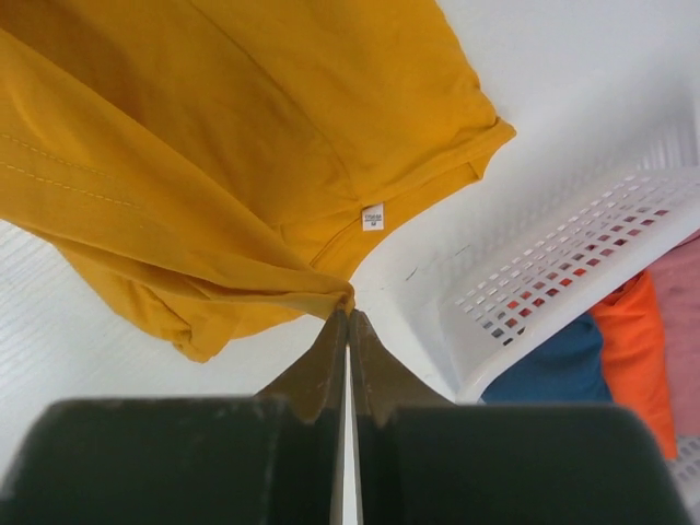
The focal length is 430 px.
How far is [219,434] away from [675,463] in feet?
1.71

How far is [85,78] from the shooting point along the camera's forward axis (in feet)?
0.70

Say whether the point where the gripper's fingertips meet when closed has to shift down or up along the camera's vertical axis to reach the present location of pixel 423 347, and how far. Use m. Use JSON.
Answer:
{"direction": "down", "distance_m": 0.052}

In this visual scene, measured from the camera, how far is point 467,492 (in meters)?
0.03

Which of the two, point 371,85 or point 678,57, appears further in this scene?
point 678,57

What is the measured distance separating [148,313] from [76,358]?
0.06m

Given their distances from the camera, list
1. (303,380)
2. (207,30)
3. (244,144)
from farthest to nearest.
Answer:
1. (244,144)
2. (207,30)
3. (303,380)

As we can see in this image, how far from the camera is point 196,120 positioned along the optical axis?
0.23 meters

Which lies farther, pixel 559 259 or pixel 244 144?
pixel 559 259

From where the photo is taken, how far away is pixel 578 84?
284 mm

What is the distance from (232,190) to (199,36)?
8.1 centimetres

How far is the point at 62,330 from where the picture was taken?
251mm

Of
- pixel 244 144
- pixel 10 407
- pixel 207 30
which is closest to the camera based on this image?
pixel 207 30

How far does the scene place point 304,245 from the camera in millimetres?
275

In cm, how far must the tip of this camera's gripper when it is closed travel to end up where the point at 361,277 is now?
15.2

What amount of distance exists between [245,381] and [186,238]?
15.9 centimetres

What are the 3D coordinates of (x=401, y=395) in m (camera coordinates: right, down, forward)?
(0.009, 0.023, 0.075)

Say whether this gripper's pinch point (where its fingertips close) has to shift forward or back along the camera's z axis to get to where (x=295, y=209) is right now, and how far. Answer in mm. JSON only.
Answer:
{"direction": "forward", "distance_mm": 112}

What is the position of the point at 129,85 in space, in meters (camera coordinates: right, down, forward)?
(-0.115, -0.093, 0.218)

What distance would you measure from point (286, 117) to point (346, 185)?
54 millimetres

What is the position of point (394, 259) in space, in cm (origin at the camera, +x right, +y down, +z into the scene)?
(3.2, -0.3, 30.3)

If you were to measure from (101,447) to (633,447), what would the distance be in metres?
0.04

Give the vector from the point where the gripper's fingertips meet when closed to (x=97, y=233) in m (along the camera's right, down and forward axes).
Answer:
(-0.109, -0.031, 0.034)

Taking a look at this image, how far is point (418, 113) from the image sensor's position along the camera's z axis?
25.8 cm

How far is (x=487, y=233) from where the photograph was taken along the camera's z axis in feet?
1.04

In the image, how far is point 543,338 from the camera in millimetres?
227

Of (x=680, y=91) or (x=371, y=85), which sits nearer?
(x=371, y=85)
